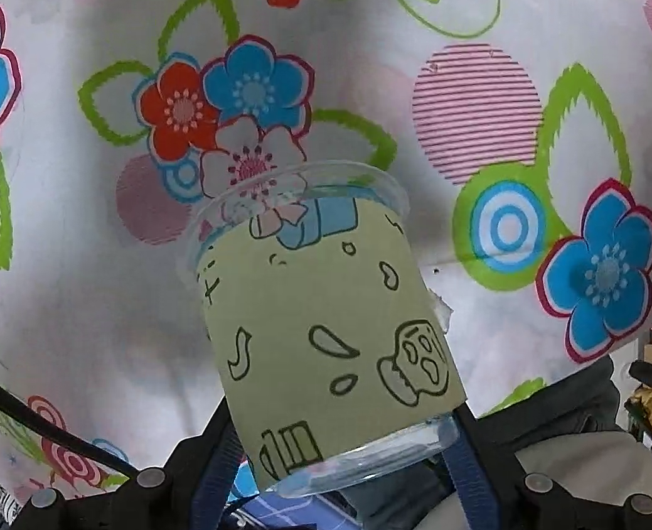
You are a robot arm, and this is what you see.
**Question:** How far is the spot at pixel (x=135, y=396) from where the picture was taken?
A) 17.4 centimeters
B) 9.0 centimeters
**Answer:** A) 17.4 centimeters

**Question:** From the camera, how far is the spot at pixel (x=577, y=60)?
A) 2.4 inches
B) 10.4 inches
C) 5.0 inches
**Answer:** C) 5.0 inches

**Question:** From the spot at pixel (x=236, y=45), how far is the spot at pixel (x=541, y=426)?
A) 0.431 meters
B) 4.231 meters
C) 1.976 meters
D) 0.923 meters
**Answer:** A) 0.431 meters

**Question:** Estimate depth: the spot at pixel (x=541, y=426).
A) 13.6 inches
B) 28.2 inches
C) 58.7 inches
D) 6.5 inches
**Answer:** A) 13.6 inches

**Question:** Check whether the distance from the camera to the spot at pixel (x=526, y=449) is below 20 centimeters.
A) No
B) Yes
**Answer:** A) No

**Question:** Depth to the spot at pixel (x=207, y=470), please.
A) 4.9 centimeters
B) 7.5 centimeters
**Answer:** B) 7.5 centimeters

